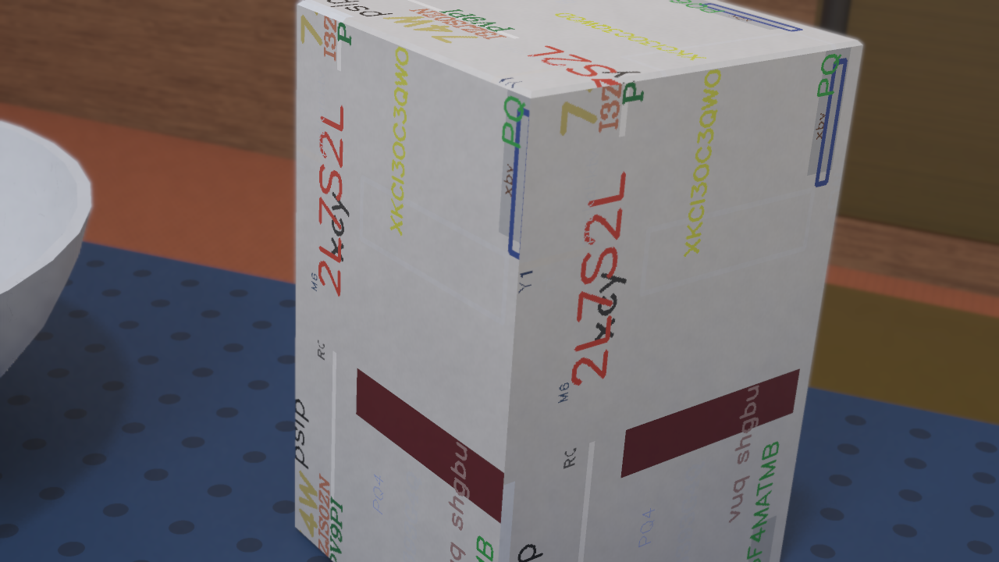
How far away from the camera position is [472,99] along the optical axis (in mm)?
218

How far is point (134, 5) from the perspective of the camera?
327.2cm

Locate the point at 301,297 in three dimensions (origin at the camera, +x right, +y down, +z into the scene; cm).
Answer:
(-3.8, 0.3, 27.5)

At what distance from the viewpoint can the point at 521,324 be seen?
22.2cm

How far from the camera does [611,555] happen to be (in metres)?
0.257

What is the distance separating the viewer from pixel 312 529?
0.291 metres

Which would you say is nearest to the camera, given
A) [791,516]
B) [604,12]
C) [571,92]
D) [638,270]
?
[571,92]

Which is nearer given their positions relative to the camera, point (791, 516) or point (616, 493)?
point (616, 493)

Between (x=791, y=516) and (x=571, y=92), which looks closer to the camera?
(x=571, y=92)

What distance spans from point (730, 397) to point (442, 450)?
0.183 feet

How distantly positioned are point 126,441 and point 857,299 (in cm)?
128.3

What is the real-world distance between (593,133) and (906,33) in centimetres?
128.5

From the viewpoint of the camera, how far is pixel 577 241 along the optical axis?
0.733 feet

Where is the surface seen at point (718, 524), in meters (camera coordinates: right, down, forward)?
(0.042, 0.047, 0.275)

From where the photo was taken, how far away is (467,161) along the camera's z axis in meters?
0.222

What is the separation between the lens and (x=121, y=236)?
276.9cm

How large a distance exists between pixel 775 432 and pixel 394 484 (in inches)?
2.95

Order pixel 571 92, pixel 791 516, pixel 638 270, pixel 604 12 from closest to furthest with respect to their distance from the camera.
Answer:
pixel 571 92 < pixel 638 270 < pixel 604 12 < pixel 791 516

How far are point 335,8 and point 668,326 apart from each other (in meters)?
0.080

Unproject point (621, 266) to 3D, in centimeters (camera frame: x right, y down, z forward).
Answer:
(2.0, -0.2, 23.2)

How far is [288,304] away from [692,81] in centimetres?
20.0

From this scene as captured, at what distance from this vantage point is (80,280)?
1.337 feet
